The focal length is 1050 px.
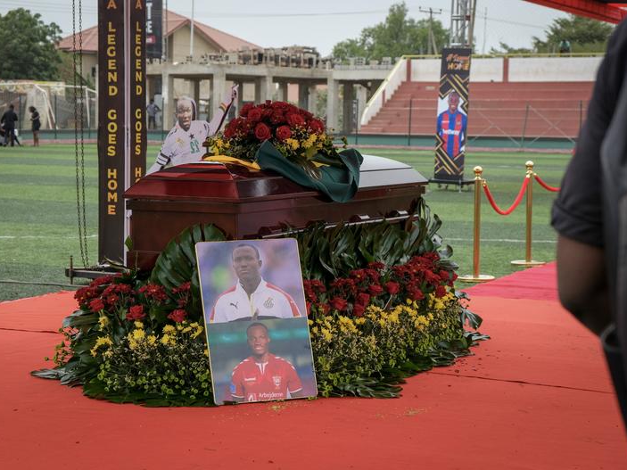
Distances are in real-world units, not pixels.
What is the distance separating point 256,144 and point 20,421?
2.09m

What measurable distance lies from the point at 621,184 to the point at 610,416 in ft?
12.9

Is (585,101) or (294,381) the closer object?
(294,381)

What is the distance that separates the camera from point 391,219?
6.87m

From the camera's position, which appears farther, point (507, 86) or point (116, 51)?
point (507, 86)

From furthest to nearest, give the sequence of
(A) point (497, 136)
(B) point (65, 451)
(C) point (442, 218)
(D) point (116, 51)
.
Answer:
(A) point (497, 136), (C) point (442, 218), (D) point (116, 51), (B) point (65, 451)

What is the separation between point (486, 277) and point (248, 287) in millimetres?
5422

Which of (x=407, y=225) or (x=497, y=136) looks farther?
(x=497, y=136)

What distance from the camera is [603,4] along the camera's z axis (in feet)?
64.7

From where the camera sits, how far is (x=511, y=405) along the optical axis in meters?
5.24

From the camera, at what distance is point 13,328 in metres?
7.02

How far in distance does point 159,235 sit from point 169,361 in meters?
0.78

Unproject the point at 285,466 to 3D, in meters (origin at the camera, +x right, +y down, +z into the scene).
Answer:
(-0.11, 0.89, 4.07)

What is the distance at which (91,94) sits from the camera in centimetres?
6514

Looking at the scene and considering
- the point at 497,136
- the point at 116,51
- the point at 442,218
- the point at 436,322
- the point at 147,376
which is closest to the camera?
the point at 147,376

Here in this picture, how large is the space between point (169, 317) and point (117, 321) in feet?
1.08

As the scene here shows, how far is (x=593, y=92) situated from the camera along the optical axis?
61.5 inches

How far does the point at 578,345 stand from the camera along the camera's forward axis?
271 inches

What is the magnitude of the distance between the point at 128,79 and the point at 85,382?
3.88 metres

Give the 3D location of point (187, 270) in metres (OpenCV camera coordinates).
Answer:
(-0.65, 0.18, 5.43)

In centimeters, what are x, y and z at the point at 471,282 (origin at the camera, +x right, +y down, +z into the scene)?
(154, 46, 1027)

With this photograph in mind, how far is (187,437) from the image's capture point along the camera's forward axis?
4.50 metres

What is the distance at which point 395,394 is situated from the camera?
5385 mm
